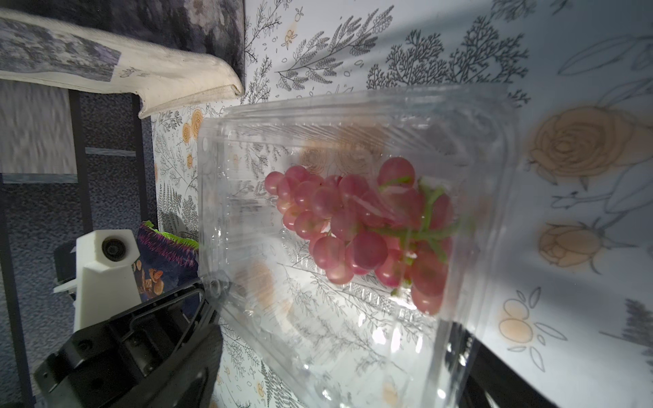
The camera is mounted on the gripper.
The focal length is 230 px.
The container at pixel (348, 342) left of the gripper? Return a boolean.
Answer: false
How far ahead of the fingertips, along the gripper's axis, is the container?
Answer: ~59 millimetres
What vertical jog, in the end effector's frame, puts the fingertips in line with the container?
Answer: 89 millimetres down
